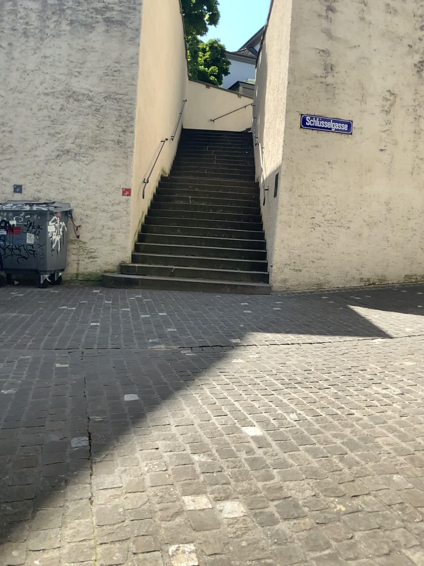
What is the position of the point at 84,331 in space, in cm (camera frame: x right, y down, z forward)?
(-127, 49, 461)

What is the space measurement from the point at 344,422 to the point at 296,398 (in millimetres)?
411

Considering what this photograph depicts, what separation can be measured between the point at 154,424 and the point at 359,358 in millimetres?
2113

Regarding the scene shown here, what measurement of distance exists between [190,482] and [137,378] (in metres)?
1.40

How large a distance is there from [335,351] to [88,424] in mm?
2440

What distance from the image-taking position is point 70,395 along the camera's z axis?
278 cm

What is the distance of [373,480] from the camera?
1973 mm

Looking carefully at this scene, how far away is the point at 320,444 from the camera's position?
7.43 ft

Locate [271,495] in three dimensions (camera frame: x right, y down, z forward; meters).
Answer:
(0.23, 0.83, 1.82)

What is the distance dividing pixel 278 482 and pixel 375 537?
1.39 feet

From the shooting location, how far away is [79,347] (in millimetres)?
4008

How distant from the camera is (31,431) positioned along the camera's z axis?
2.27m

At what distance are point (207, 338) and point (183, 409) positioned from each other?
75.6 inches

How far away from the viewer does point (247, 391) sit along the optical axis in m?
3.00

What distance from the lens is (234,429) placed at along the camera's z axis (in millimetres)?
2396

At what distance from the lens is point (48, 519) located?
1591 millimetres

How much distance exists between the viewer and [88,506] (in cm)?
167

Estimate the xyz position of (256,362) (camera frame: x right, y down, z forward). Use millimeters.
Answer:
(343, 643, 3715)
